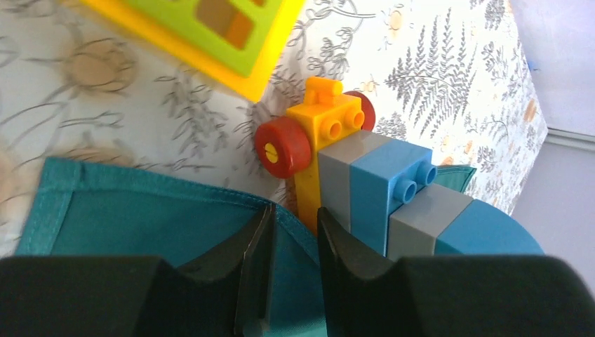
**Question:** If you stretched a string from the point at column 137, row 129 straight to the point at column 460, row 156, how long would it be?
**Answer:** 336 mm

**Question:** The point at column 476, row 104 — depth?
**Answer:** 325 mm

**Question:** Under 200 mm from the camera, the point at column 549, row 17? Write 1 for yes and 0 for no.
**Answer:** 0

**Question:** need distance the point at column 447, row 173 to the point at column 420, row 49
**Answer:** 152 mm

**Question:** How far does the point at column 420, row 49 lie from the point of view of this shot?
**Answer:** 217 mm

**Question:** The point at column 447, row 173 or the point at column 137, row 129, which one's closer?
**Answer:** the point at column 137, row 129

